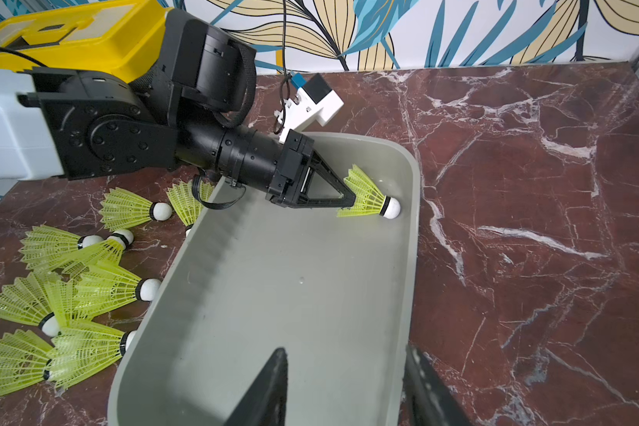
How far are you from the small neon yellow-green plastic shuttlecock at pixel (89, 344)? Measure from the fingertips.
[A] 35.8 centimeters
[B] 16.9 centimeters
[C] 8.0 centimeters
A
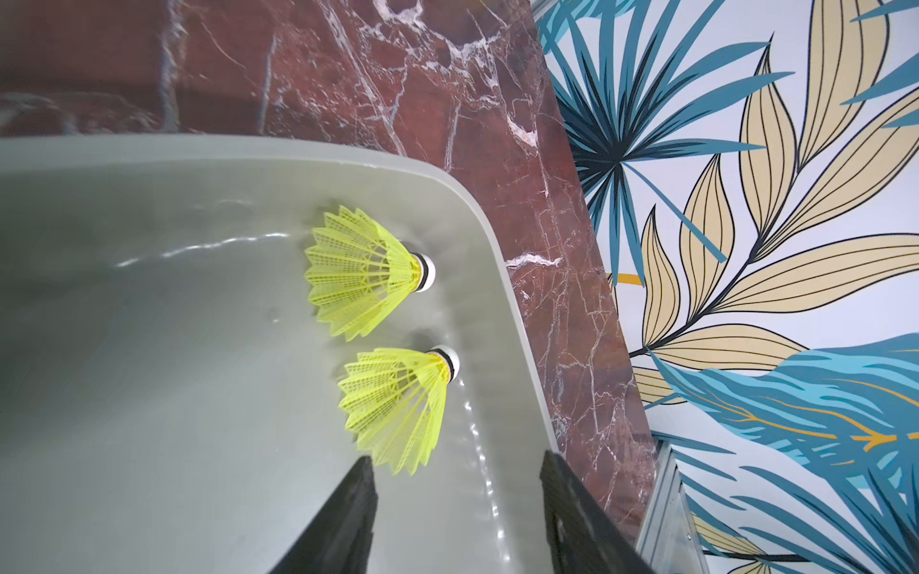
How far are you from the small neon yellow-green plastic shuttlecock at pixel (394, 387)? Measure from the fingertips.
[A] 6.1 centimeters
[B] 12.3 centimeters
B
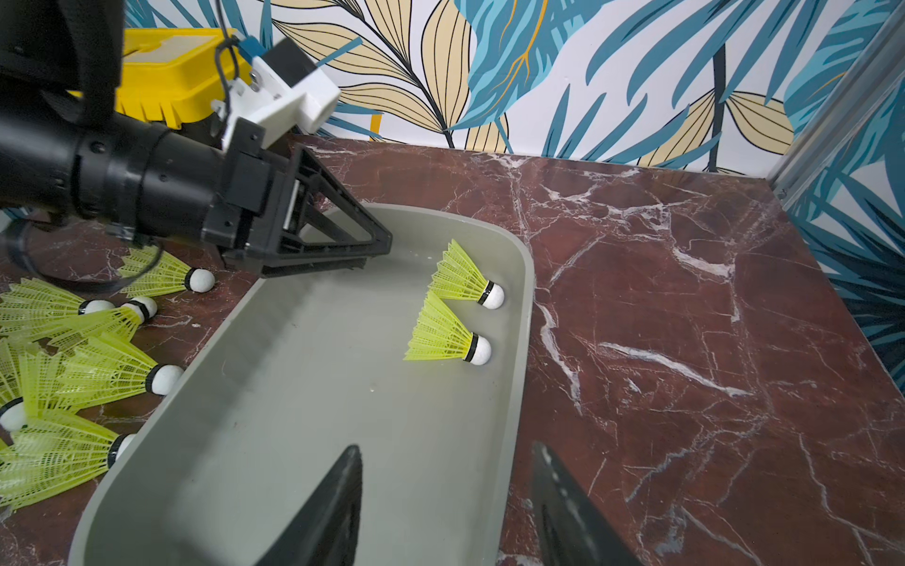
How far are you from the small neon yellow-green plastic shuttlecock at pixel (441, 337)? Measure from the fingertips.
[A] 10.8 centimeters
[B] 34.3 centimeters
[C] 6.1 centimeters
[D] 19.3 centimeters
D
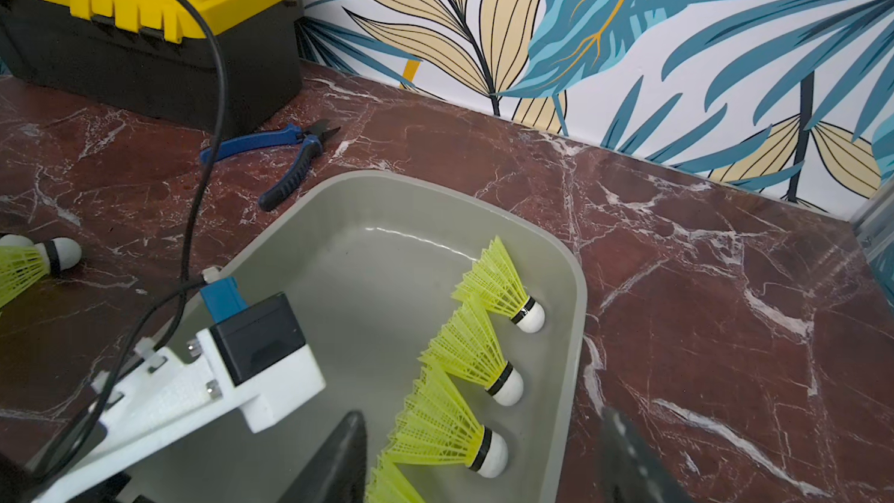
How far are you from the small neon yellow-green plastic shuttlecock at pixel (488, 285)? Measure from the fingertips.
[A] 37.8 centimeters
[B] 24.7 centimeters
B
